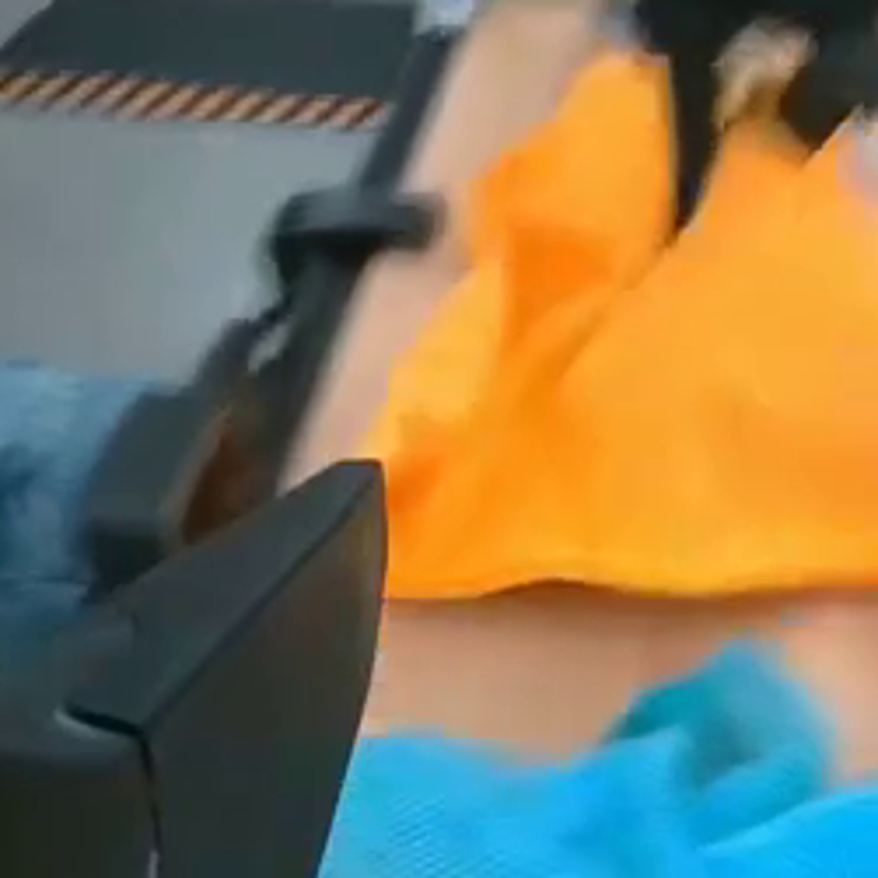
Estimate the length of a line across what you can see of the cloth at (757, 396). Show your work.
Physical size ≈ 12.0 cm
Opposite edges: (754, 139), (760, 590)
Size in the image = √((760 - 754)² + (590 - 139)²) = 451 px
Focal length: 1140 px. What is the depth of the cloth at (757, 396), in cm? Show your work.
Depth = focal length · physical size / size in the image = 1140 · 12.0 / 451 = 30.3 cm
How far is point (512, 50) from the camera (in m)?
0.51
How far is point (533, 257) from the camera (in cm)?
37.8
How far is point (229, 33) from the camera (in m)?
2.23
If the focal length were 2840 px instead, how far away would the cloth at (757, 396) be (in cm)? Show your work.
Depth = focal length · physical size / size in the image = 2840 · 12.0 / 451 = 75.6 cm
